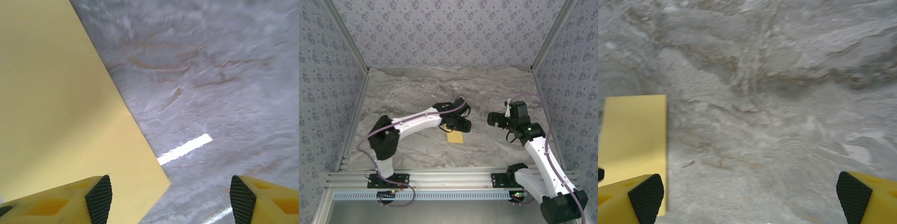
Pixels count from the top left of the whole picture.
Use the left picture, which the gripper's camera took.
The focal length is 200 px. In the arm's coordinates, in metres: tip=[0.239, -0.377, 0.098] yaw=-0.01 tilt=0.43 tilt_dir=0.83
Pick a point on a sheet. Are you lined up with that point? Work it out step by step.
Sheet: at (52, 115)
Where the gripper would land: (141, 138)
Error right in the image ~ -0.067 m
Error up in the image ~ 0.023 m
Image right, in the arm's axes = (cos(yaw), sin(yaw)) = (cos(-0.01), sin(-0.01)) = (1.000, -0.010)
Image up, in the arm's axes = (-sin(yaw), cos(yaw)) = (0.010, 1.000)
Move = error right * image right + error up * image up = -0.067 * (1.000, -0.010) + 0.023 * (0.010, 1.000) = (-0.067, 0.024) m
Goal = tip + move = (0.239, -0.377) + (-0.067, 0.024) = (0.172, -0.353) m
Length of the move = sqrt((-0.067)**2 + 0.024**2) = 0.071 m
Lined up (within 0.02 m)? 0.071 >= 0.02, so no
